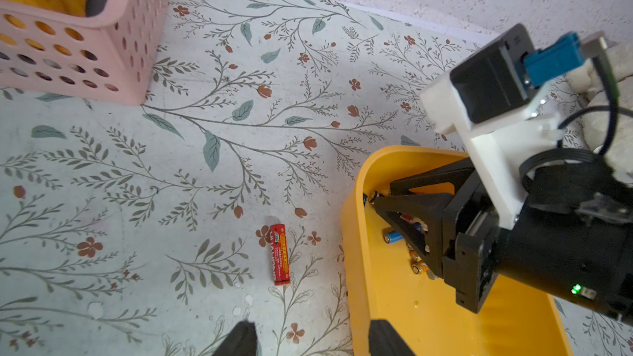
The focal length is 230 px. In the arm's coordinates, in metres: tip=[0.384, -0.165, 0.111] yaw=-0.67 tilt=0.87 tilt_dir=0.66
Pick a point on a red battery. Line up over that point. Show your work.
Red battery: pixel (277, 230)
Going straight down, the gripper lands at: (284, 314)
Offset right in the image: about -0.010 m
Offset up in the image: about 0.062 m
Image right, in the arm's axes = (cos(yaw), sin(yaw)) = (cos(-0.67), sin(-0.67)) = (0.784, -0.621)
Image up, in the arm's axes = (-sin(yaw), cos(yaw)) = (0.621, 0.784)
Move = offset right * image right + offset up * image up = -0.010 * (0.784, -0.621) + 0.062 * (0.621, 0.784) = (0.031, 0.055) m
New position = tip + move = (0.384, -0.165) + (0.031, 0.055) = (0.415, -0.110) m
Length of the move = sqrt(0.031^2 + 0.055^2) = 0.063 m
Lined up already (within 0.02 m)? 0.063 >= 0.02, so no
